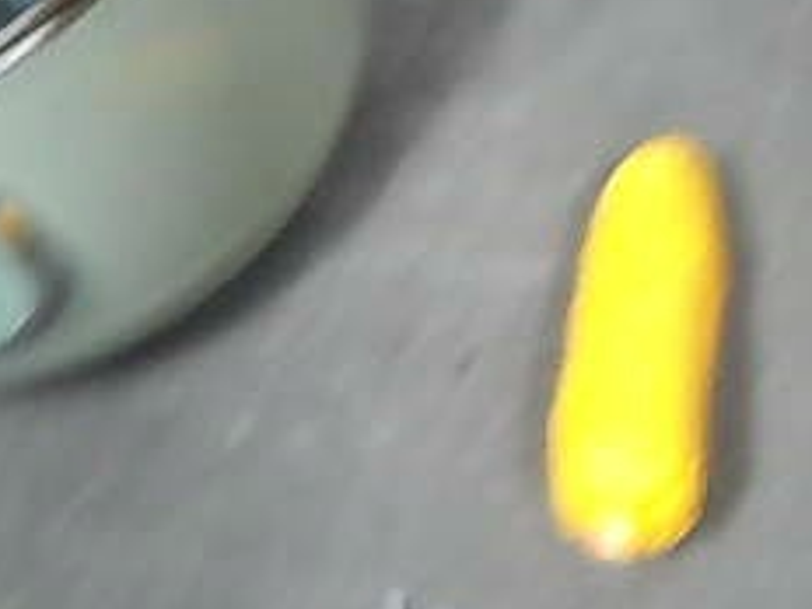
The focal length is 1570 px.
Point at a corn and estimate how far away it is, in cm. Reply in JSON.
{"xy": [638, 348], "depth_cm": 42.0}
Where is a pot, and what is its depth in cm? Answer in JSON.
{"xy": [5, 82], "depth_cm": 40.8}
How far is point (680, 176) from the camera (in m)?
0.45
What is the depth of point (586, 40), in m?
0.53
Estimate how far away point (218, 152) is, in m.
0.46
